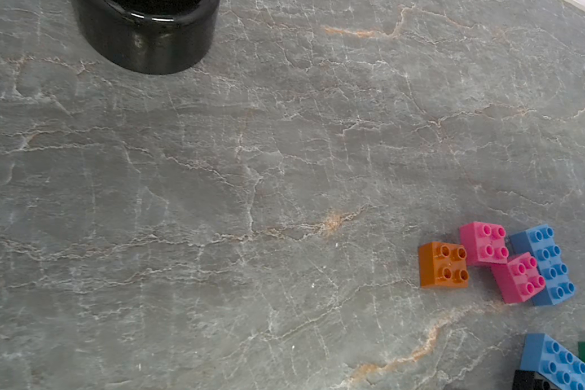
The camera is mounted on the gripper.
Measured across, one of the bricks comes to 0.04 m.
From the lens, the bricks are about 0.32 m away.
